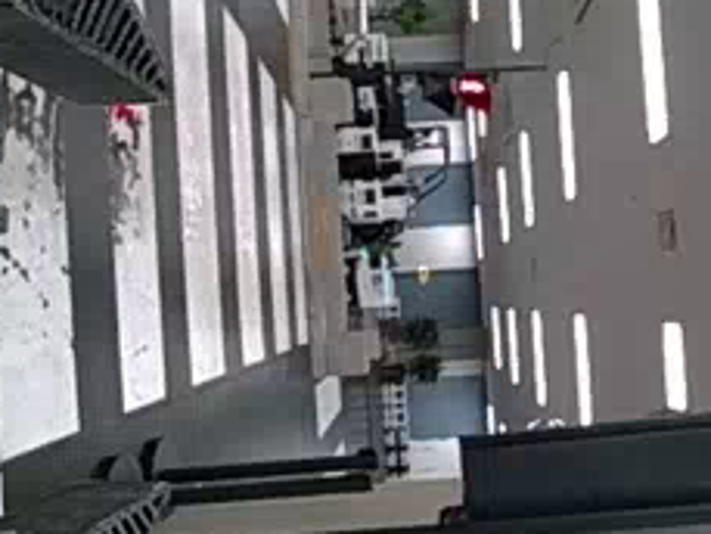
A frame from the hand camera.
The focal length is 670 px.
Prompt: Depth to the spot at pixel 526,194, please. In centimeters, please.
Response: 867.4 cm

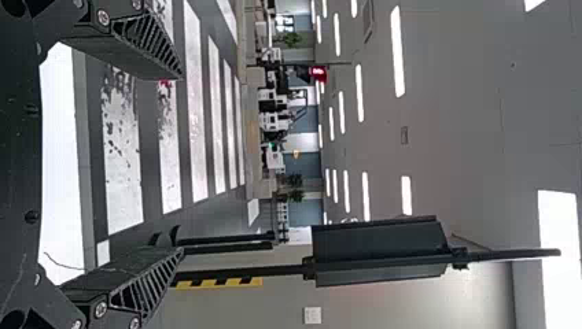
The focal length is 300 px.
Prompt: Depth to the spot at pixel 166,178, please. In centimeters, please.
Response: 251.7 cm

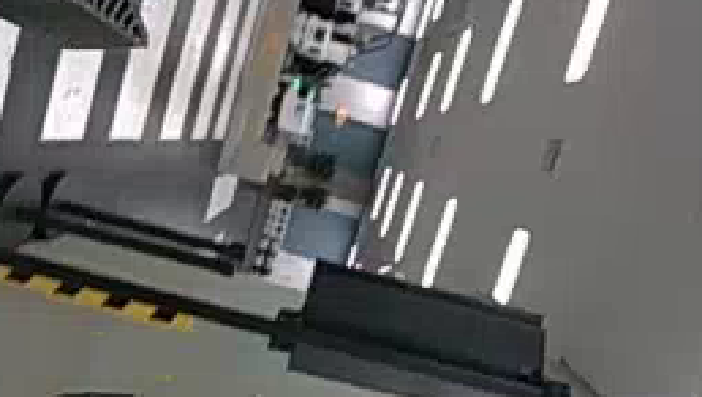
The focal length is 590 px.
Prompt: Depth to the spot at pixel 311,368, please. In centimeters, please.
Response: 165.9 cm

